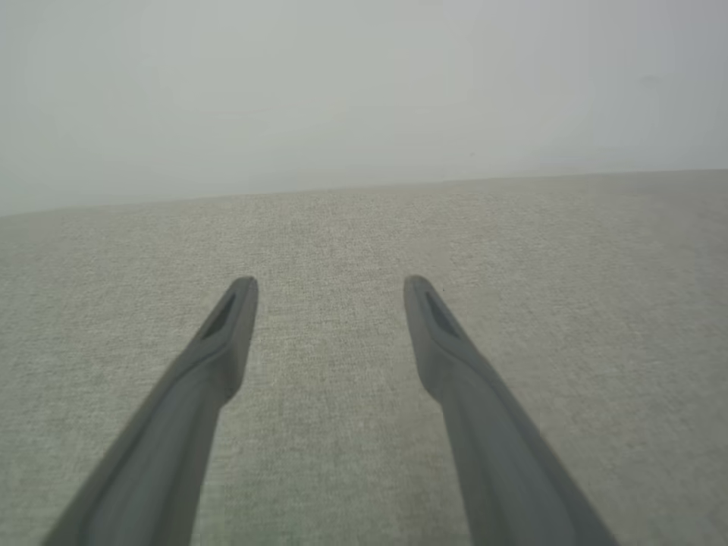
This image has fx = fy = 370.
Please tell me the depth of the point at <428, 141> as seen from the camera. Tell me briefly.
Looks like 0.501 meters.
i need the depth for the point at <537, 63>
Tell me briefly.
0.463 meters.
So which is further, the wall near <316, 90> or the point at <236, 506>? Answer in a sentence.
The wall near <316, 90> is deeper.
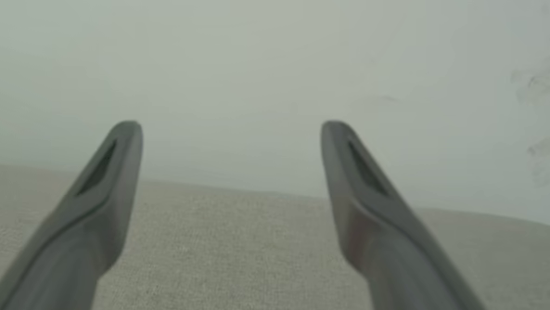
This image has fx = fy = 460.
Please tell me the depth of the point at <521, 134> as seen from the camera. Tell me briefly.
Looks like 0.618 meters.
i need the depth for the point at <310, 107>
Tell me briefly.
0.621 meters.
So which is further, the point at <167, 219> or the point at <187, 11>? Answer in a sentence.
The point at <187, 11> is deeper.
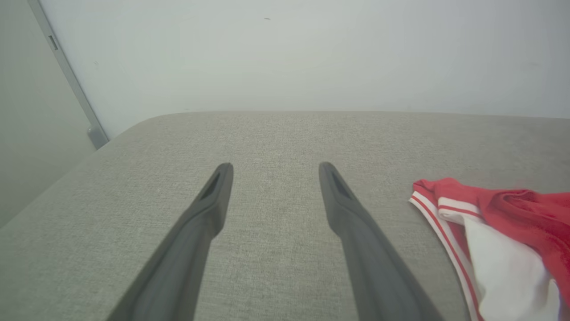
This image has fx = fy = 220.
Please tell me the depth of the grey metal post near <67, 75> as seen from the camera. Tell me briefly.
Looks like 0.623 meters.
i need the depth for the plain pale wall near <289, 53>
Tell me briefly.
0.550 meters.
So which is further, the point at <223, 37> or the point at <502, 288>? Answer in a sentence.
The point at <223, 37> is deeper.
